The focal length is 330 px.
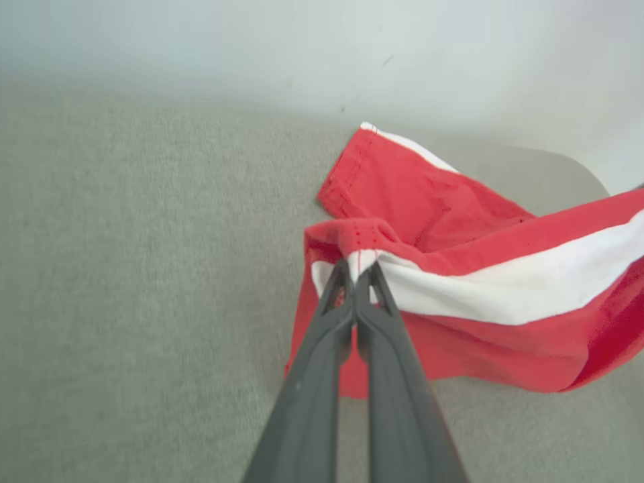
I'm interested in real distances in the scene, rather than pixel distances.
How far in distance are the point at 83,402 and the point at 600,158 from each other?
97.8cm

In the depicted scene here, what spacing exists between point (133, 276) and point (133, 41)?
0.866ft

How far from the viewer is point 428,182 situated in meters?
0.304

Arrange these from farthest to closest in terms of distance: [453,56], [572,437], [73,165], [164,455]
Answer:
[453,56], [572,437], [73,165], [164,455]

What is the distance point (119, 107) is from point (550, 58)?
530 mm

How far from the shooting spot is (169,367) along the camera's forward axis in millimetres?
162

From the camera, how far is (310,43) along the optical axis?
351 millimetres

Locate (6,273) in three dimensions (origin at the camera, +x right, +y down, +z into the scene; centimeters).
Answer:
(-14.8, 1.5, 15.9)

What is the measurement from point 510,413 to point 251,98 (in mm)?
406

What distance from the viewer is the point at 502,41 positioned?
390 mm

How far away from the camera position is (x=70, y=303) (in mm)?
162

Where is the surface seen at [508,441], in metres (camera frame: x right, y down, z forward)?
(0.123, 0.132, 0.207)

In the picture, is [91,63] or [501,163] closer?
[91,63]

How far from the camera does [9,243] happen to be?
0.166 meters

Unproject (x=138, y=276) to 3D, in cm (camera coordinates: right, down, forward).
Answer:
(-9.5, 1.8, 17.8)

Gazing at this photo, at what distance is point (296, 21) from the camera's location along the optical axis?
327mm

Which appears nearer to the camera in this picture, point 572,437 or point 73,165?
point 73,165

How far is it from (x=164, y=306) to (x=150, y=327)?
1.2cm

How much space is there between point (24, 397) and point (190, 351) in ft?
0.214

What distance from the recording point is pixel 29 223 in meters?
0.174

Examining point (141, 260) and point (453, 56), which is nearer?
point (141, 260)

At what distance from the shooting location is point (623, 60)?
451 mm

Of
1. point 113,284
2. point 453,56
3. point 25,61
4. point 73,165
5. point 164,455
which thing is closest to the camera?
point 164,455
